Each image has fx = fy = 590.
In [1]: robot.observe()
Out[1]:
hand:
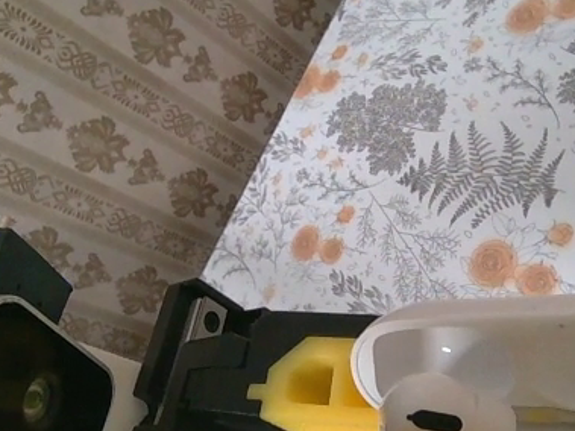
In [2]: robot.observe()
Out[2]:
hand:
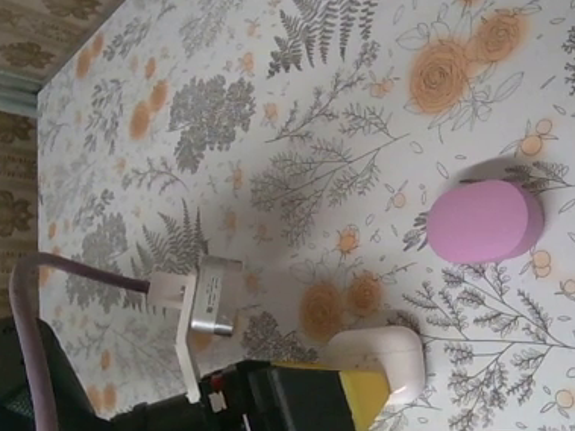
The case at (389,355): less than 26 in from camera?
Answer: Yep.
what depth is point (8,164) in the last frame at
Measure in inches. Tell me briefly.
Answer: 34.9 in or so.
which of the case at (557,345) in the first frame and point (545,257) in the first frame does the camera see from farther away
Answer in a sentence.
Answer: Point (545,257) in the first frame is the farther one.
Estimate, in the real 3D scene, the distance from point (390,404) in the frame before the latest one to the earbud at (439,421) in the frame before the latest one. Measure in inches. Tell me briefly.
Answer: About 0.3 in.
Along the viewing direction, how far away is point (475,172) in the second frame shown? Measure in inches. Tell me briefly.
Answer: Looks like 12.9 in.
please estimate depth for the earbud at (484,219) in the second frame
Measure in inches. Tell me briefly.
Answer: About 11.5 in from the camera.
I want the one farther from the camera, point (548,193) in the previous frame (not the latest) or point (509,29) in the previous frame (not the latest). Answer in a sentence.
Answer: Point (509,29) in the previous frame (not the latest) is more distant.
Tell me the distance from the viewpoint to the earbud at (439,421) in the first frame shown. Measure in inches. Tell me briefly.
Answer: 3.8 in.
